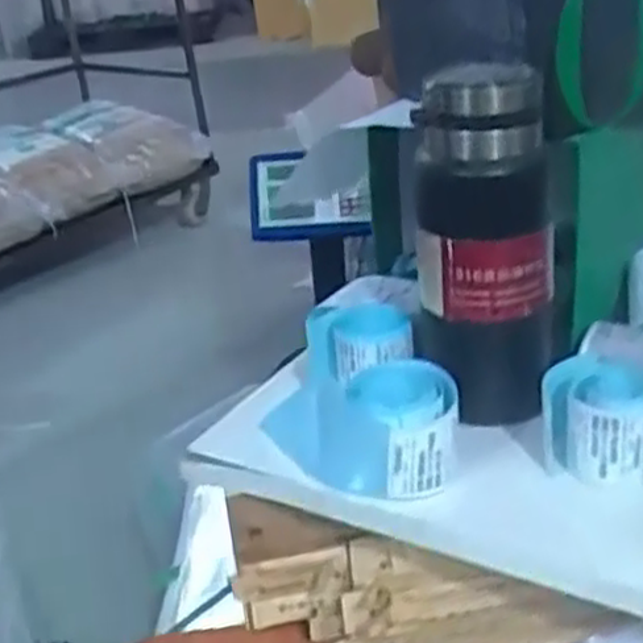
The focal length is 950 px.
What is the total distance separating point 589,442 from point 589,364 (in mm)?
53

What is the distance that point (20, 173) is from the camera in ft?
7.915

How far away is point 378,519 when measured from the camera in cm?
53.0

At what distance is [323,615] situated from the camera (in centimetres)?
60.1

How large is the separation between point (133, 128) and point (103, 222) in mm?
285

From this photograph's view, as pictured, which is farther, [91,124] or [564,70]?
[91,124]

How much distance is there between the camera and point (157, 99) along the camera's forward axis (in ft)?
8.759

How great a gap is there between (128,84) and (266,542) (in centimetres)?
216.0

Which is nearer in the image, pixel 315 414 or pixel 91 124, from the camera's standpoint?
pixel 315 414

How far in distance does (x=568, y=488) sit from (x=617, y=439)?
1.77 inches

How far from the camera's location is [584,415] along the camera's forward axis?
50.8cm

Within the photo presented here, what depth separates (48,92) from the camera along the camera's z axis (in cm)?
261.8

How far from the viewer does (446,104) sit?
20.42 inches

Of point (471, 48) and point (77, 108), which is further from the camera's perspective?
point (77, 108)

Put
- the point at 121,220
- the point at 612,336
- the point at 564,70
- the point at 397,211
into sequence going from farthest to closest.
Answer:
1. the point at 121,220
2. the point at 397,211
3. the point at 612,336
4. the point at 564,70

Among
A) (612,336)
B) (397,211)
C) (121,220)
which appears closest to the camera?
(612,336)

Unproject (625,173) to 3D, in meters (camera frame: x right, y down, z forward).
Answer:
(0.197, -0.096, 0.604)

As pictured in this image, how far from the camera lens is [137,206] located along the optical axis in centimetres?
261.5

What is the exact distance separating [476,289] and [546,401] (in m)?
0.076

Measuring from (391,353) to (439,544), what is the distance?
12.7 cm

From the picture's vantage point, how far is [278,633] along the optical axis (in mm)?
618

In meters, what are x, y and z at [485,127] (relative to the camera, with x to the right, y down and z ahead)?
(0.090, -0.107, 0.513)

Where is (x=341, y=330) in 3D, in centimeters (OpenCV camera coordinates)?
(1.3, 0.5, 61.6)
